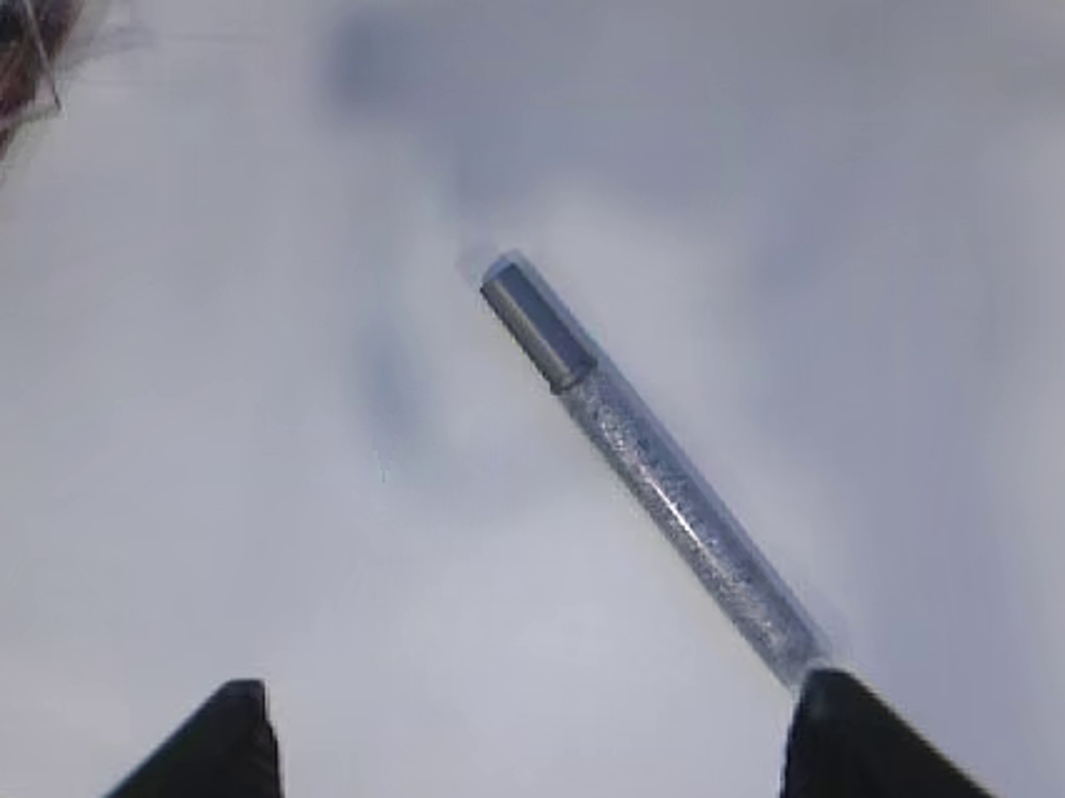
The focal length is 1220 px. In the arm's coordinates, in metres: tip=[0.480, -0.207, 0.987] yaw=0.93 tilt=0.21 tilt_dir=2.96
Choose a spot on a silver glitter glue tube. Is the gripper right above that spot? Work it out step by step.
Silver glitter glue tube: pixel (606, 406)
Going straight down, the gripper lands at: (578, 379)
Gap right in the image: about 0.007 m
Gap up in the image: about -0.007 m
Image right, in the arm's axes = (cos(yaw), sin(yaw)) = (cos(0.93), sin(0.93)) = (0.598, 0.802)
Image up, in the arm's axes = (-sin(yaw), cos(yaw)) = (-0.802, 0.598)
Move = gap right * image right + gap up * image up = 0.007 * (0.598, 0.802) + (-0.007) * (-0.802, 0.598) = (0.010, 0.001) m
Goal = tip + move = (0.480, -0.207) + (0.010, 0.001) = (0.490, -0.206) m
Length of the move = sqrt(0.010^2 + 0.001^2) = 0.010 m
Lined up (within 0.02 m)? 0.010 < 0.02, so yes
